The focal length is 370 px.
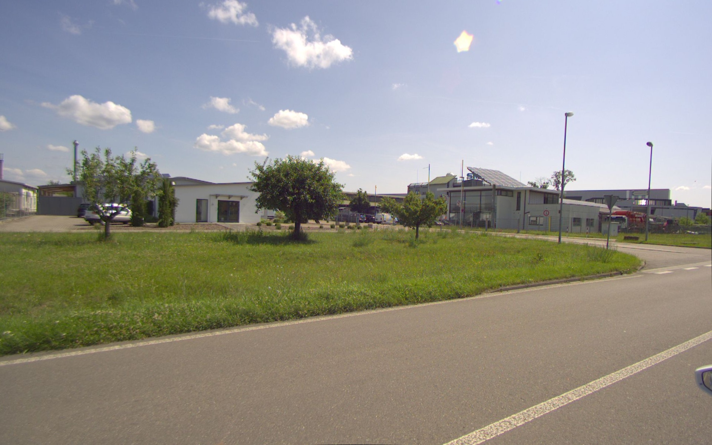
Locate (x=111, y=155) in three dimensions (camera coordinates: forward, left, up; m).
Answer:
(13.69, 9.25, 2.52)

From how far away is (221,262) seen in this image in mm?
11892

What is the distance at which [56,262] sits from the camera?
8.93 metres

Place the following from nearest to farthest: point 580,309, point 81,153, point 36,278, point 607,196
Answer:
1. point 580,309
2. point 36,278
3. point 81,153
4. point 607,196

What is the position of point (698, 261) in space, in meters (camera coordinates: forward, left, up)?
(16.91, -15.72, -1.60)

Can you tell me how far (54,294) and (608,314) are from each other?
10112 mm

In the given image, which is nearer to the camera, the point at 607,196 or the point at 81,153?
the point at 81,153

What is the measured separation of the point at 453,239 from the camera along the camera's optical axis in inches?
875

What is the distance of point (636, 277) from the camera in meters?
11.1

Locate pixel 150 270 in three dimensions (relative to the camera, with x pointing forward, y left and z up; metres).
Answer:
(8.70, 4.95, -1.03)

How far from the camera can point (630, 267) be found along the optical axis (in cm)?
1362

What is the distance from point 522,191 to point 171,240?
5802 centimetres

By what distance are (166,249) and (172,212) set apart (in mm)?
22287

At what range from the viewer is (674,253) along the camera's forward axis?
19866 millimetres

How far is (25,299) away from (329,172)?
1402cm

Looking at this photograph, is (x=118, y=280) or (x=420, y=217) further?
(x=420, y=217)

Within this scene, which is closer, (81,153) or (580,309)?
(580,309)

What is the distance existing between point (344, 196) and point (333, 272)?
7.76 m

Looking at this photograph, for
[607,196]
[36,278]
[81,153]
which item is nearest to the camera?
[36,278]

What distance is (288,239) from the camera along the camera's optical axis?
1706 centimetres

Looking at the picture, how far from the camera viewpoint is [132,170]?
564 inches

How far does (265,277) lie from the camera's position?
10.3 meters

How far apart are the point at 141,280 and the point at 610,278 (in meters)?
12.4
